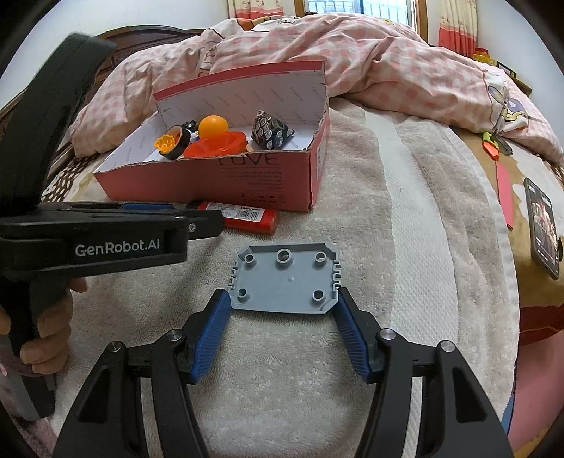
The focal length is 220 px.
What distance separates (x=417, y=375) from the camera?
0.060m

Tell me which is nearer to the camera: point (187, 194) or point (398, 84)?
point (187, 194)

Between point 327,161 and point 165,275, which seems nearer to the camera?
point 165,275

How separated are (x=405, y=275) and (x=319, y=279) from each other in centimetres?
5.8

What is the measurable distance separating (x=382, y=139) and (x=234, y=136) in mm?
180

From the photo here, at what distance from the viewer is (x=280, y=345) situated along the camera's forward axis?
109 mm

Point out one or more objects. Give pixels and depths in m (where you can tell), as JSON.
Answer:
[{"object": "red lighter", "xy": [243, 217], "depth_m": 0.158}, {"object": "phone", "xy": [545, 229]}, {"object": "red cardboard box", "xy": [247, 180], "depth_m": 0.152}, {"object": "grey plastic plate", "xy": [287, 282], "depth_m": 0.125}, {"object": "pink checked quilt", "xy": [388, 63]}]

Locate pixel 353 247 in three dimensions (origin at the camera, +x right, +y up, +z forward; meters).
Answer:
(0.048, -0.007, 0.140)

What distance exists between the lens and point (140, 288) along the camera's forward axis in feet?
0.463

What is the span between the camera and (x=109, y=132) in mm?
367

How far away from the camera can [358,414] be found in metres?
0.078

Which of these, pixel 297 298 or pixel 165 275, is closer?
pixel 297 298

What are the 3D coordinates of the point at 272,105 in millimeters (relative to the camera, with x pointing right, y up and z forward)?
(-13, 176, 252)

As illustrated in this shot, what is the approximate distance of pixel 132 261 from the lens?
6.7cm

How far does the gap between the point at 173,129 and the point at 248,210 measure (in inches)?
7.82

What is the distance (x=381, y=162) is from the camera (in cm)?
18.2

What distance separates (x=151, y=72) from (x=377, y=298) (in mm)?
578

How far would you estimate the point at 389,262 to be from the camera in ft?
0.422
